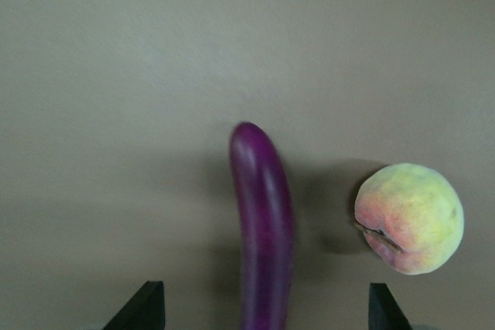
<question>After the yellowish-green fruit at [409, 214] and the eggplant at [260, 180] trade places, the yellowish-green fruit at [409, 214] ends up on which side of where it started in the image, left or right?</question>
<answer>Left.</answer>
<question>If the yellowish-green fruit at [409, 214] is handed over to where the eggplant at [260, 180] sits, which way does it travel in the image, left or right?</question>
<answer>Left.</answer>
